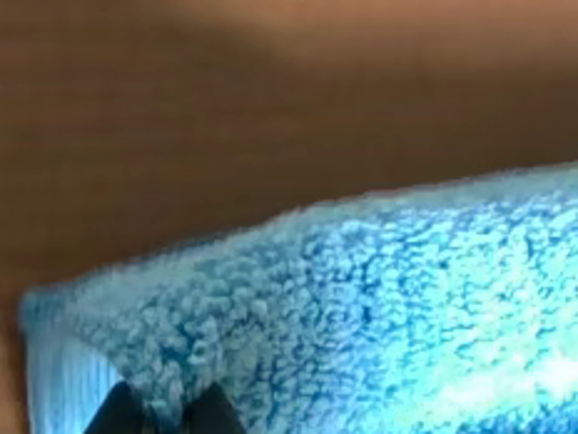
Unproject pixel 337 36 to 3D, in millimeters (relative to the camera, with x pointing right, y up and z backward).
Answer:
(11, 43, -192)

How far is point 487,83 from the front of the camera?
0.216 meters

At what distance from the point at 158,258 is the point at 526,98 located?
117 mm

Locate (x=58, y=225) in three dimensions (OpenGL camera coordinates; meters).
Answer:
(-0.044, -0.002, -0.152)

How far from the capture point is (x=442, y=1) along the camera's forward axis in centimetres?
21.1

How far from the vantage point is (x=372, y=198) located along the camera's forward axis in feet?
0.618

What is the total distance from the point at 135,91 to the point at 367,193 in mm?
60

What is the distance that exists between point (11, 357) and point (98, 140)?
0.045m

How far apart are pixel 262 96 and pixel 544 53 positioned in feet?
0.297

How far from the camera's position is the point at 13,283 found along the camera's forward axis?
0.480ft

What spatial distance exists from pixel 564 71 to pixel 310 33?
82 millimetres

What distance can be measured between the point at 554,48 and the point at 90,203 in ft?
0.460

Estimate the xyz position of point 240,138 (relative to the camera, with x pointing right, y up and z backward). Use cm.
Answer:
(-1.1, 1.7, -17.5)

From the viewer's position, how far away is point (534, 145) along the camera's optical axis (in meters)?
0.222

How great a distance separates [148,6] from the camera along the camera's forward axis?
6.55 inches

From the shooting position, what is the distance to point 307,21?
188mm

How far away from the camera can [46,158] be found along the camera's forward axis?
0.498 feet

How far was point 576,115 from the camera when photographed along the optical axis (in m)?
0.232
